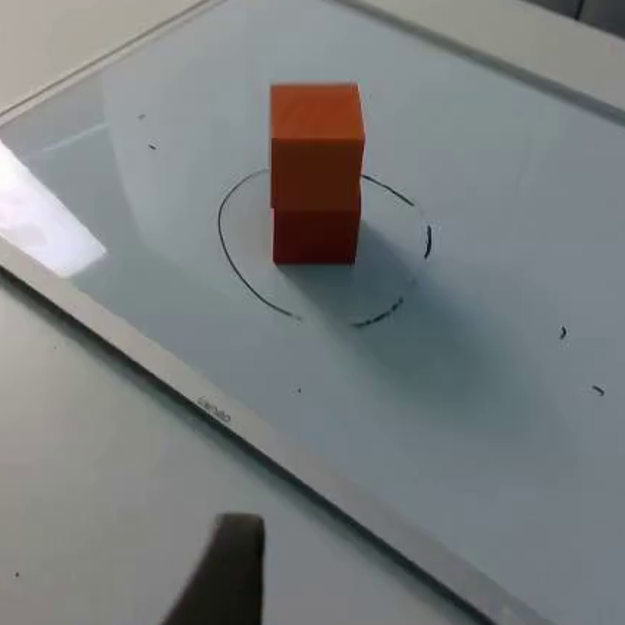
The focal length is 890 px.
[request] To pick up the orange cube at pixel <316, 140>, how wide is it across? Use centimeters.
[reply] roughly 4.9 cm
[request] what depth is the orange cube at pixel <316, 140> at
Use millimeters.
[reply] roughly 465 mm
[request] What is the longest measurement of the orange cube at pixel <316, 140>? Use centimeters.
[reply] roughly 10.6 cm
